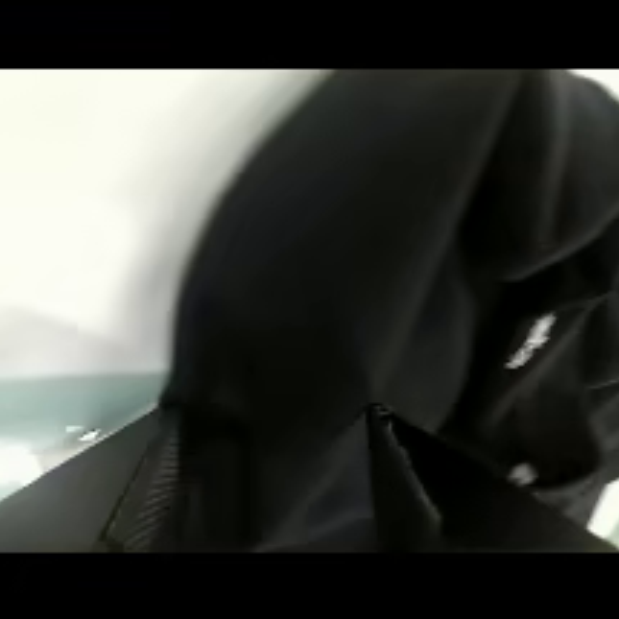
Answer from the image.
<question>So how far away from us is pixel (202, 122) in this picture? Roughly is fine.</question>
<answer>Pixel (202, 122) sits about 15 cm away.</answer>
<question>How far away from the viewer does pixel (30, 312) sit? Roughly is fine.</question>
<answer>It's roughly 14 cm from the lens.</answer>
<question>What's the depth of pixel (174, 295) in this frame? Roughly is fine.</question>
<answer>16 cm from the camera.</answer>
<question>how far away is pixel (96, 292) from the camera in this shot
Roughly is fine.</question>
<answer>15 cm, roughly.</answer>
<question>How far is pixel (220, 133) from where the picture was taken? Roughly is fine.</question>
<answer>Roughly 15 cm from the viewpoint.</answer>
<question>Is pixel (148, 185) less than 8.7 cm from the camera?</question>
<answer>no</answer>
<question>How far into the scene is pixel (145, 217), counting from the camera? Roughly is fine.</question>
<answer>Its depth is about 15 cm.</answer>
